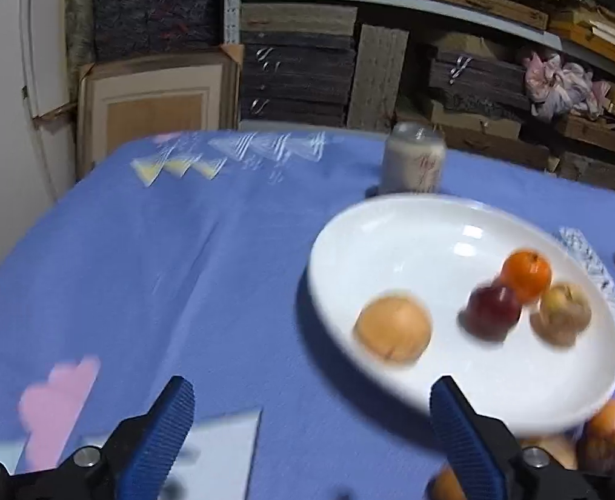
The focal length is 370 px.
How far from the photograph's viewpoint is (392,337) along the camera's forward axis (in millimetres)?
209

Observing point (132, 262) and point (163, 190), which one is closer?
point (132, 262)

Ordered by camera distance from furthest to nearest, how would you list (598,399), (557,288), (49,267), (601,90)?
(601,90) → (49,267) → (557,288) → (598,399)

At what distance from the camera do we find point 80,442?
16.4cm

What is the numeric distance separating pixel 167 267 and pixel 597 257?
476 mm

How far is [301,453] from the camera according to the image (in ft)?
0.581

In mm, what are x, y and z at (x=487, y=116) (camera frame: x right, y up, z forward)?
(640, 493, 1171)

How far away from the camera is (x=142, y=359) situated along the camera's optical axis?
21.9 cm

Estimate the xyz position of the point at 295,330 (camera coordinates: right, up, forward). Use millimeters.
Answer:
(-8, -55, 249)

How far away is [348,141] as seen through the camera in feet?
1.665

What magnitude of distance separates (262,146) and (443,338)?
37.5 cm

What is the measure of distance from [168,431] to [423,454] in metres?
0.149

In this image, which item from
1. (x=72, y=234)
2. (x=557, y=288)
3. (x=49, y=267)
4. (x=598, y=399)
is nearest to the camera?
(x=598, y=399)

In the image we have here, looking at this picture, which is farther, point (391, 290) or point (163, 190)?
point (163, 190)

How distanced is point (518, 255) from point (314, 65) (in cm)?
113.0

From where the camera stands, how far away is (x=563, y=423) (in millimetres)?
149

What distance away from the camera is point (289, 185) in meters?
0.425

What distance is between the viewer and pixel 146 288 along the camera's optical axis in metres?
0.273

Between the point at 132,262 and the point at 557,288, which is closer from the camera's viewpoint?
the point at 557,288

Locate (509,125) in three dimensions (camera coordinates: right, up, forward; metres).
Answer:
(0.732, 0.472, 1.170)

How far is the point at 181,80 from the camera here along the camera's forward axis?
1.133 m

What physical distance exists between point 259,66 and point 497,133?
0.885m

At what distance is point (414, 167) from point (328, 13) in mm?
1030
